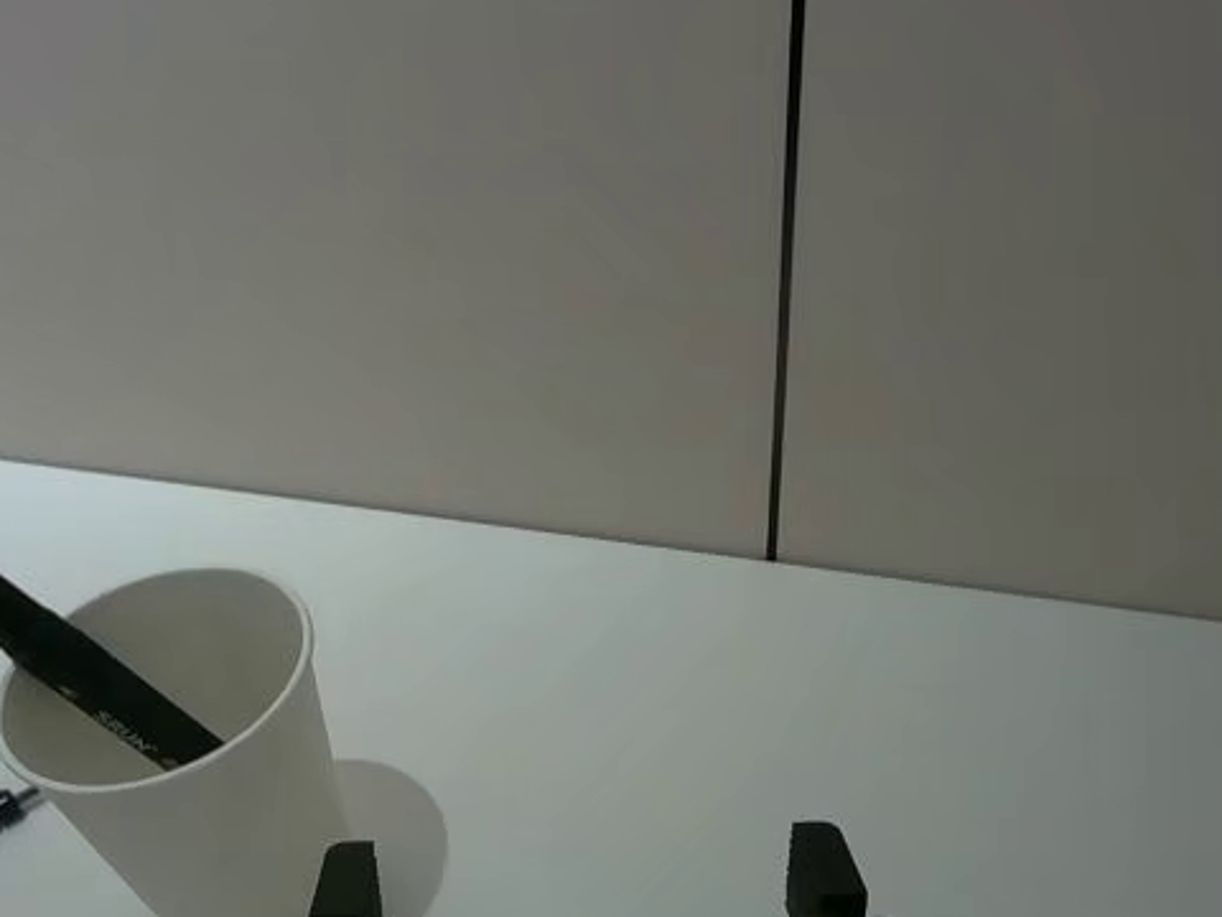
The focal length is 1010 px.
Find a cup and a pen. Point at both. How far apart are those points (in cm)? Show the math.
Cup: at (217, 836), depth ~ 27.1 cm
Pen: at (42, 643), depth ~ 28.0 cm
Gap across the image ~ 7.4 cm
Depth gap = 28.0 - 27.1 = 0.9 cm
Distance = sqrt(gap across the image**2 + depth gap**2) = sqrt(7.4**2 + 0.9**2) = 7.5 cm
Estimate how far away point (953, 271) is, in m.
0.36
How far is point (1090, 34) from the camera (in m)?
0.30
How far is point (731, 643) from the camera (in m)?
0.43
